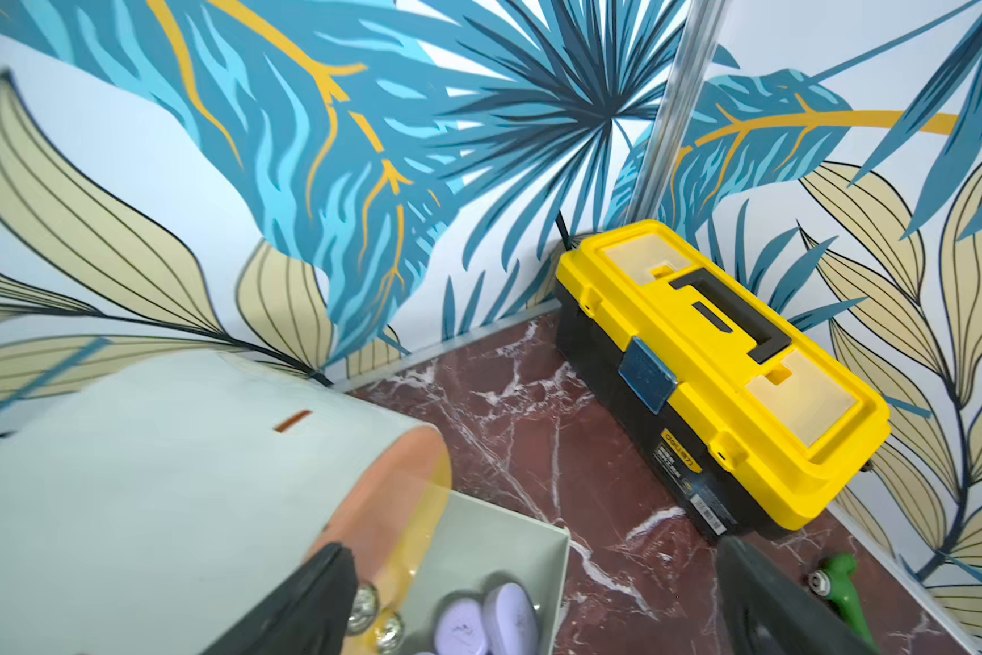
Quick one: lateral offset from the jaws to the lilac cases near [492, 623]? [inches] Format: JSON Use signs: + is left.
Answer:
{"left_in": 1.4}
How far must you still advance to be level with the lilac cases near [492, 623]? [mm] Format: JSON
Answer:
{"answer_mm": 128}
